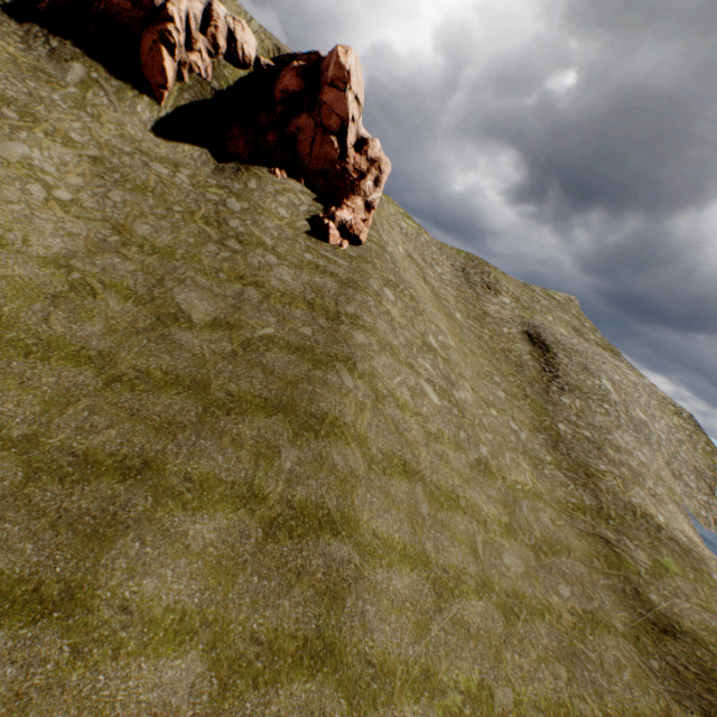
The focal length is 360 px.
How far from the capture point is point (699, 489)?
3225 cm

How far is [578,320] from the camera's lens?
59.3 meters

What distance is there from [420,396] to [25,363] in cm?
1498

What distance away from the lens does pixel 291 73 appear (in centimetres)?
2322

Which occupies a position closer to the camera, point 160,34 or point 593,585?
point 593,585

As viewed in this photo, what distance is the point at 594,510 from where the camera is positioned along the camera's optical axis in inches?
791

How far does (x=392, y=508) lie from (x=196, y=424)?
722 centimetres

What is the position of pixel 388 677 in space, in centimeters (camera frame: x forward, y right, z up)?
(921, 76, -819)

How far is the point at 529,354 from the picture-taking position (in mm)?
33125

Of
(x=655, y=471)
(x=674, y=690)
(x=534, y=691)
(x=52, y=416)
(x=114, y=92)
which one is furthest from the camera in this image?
(x=655, y=471)

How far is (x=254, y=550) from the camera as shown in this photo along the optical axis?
9.71 metres

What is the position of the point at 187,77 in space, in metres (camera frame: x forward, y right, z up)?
(21.75, -10.37, 17.03)

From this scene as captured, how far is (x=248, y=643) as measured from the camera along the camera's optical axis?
842 centimetres

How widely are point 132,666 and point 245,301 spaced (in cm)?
1219

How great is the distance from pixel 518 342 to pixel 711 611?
73.1ft

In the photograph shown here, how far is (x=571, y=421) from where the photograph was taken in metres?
26.5

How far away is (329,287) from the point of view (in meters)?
18.8

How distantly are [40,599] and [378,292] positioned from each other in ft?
58.3

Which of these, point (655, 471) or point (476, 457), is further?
point (655, 471)

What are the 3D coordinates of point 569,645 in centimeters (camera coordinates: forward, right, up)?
(1292, 761, -1036)

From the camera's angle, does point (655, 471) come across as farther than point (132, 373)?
Yes

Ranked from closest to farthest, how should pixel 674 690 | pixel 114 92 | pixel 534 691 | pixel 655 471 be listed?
pixel 534 691 → pixel 674 690 → pixel 114 92 → pixel 655 471

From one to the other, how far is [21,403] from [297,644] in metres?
9.76
